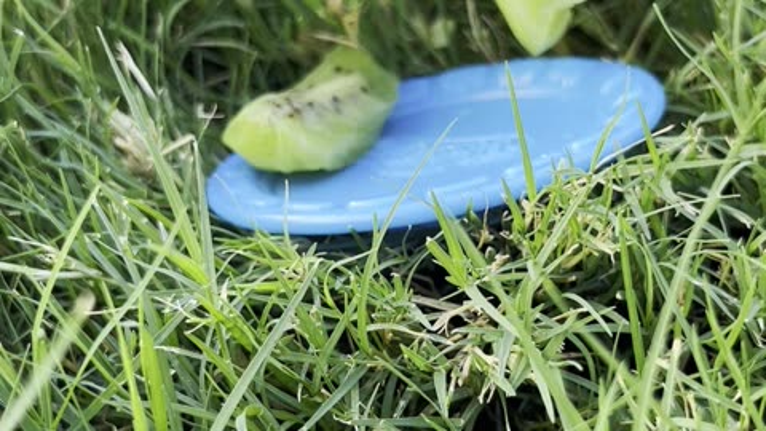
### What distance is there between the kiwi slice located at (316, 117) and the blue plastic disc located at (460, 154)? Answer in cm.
4.4

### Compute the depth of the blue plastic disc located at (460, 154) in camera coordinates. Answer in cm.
52.8

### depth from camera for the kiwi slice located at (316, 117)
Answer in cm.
53.5

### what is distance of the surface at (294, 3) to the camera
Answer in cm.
58.4

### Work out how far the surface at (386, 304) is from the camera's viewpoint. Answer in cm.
45.5

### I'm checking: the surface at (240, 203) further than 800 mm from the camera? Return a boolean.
False

